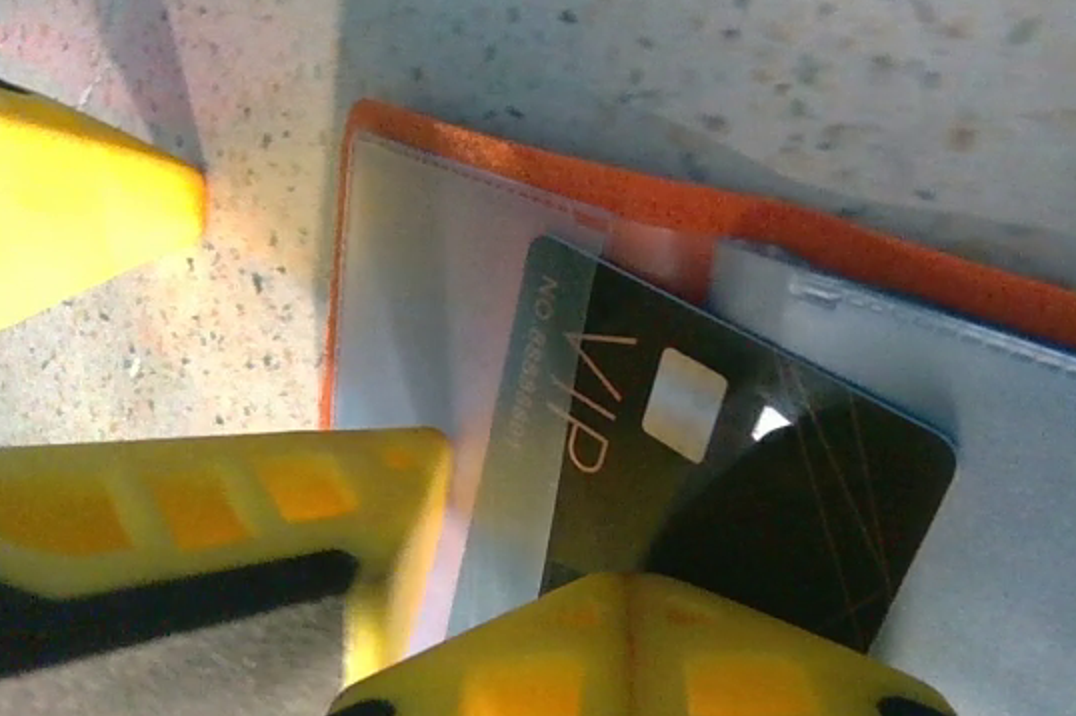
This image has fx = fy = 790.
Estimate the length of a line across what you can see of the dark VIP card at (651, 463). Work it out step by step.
Physical span ≈ 5.7 cm
Edges: (501, 390), (897, 583)
Apparent span = √((897 - 501)² + (583 - 390)²) = 441 px
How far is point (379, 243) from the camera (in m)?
0.128
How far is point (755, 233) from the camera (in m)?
0.088
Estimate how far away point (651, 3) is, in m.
0.093
